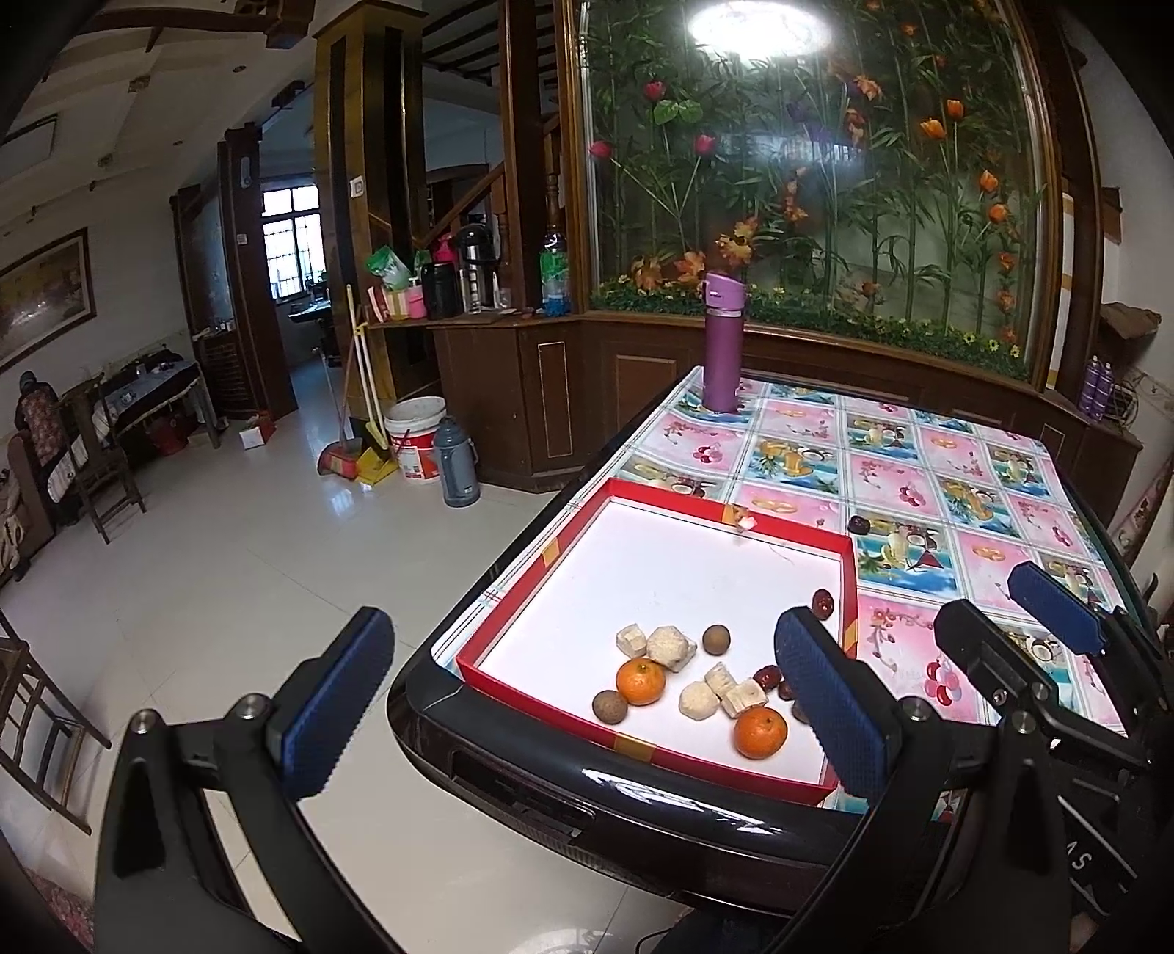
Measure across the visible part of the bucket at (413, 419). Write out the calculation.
Real size ≈ 38.6 cm
Opposite edges: (408, 480), (417, 397)
Size in the image = sqrt((417 - 408)^2 + (480 - 397)^2) = 83 px
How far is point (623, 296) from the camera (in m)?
1.551
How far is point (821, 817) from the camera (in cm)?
18.6
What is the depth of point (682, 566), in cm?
39.7
